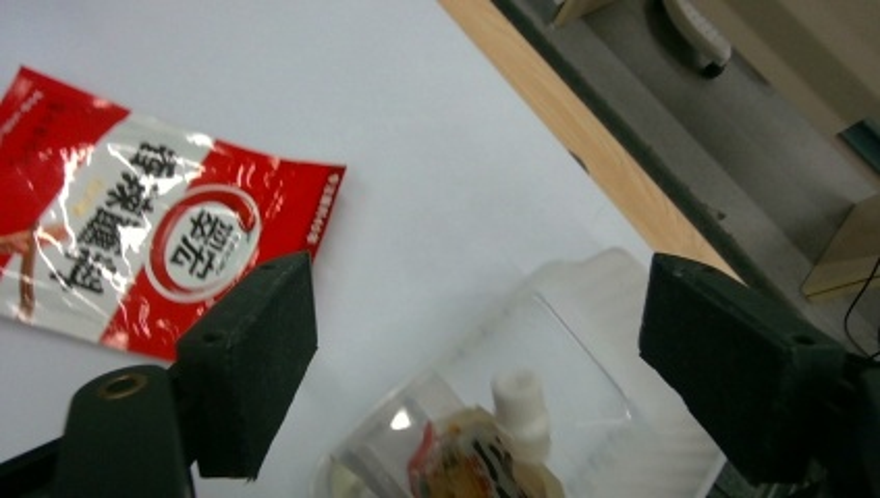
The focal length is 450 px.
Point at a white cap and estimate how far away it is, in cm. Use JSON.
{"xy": [517, 393], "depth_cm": 14.9}
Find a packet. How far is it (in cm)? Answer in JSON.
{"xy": [148, 210], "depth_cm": 28.9}
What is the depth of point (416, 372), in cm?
30.9
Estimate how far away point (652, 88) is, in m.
1.512
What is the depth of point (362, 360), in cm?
30.1
